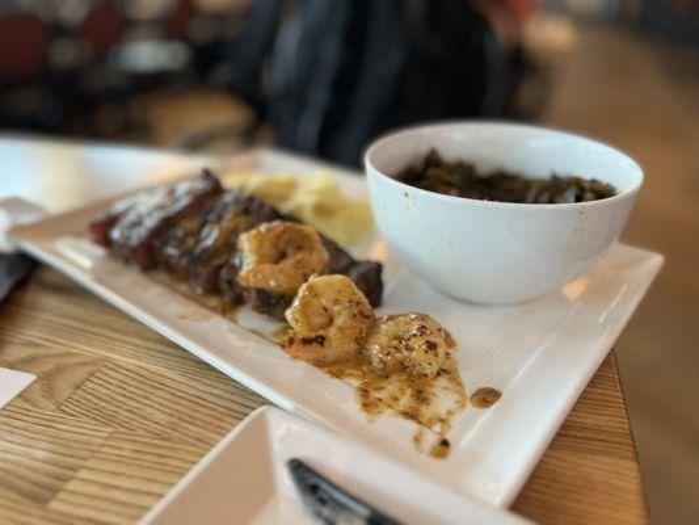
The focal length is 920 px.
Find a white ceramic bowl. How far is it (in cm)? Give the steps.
Pixel: (499, 227)
Opposite edges: (373, 206), (630, 211)
Apparent span = √((630 - 373)² + (211 - 206)²) = 257 px
Physical span ≈ 11.9 cm
Distance from the camera = focal length × physical span / apparent span = 920 × 11.9 / 257 = 42.6 cm
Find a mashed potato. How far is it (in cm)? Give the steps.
Pixel: (311, 202)
Opposite edges: (224, 175), (373, 227)
Apparent span = √((373 - 224)² + (227 - 175)²) = 158 px
Physical span ≈ 9.2 cm
Distance from the camera = focal length × physical span / apparent span = 920 × 9.2 / 158 = 53.6 cm
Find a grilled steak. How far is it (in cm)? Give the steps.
Pixel: (210, 239)
Opposite edges: (97, 218), (380, 284)
Apparent span = √((380 - 97)² + (284 - 218)²) = 291 px
Physical span ≈ 15.4 cm
Distance from the camera = focal length × physical span / apparent span = 920 × 15.4 / 291 = 48.7 cm
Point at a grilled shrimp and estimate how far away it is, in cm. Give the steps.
Pixel: (408, 344)
Opposite edges: (366, 344), (454, 345)
Apparent span = √((454 - 366)² + (345 - 344)²) = 88 px
Physical span ≈ 3.8 cm
Distance from the camera = focal length × physical span / apparent span = 920 × 3.8 / 88 = 39.7 cm
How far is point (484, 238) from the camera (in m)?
0.41
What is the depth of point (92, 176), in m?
0.65
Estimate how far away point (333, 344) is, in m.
0.40
